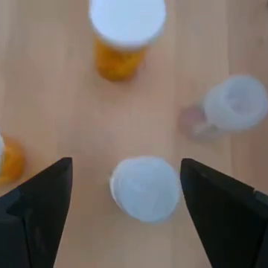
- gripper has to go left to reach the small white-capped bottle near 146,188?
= no
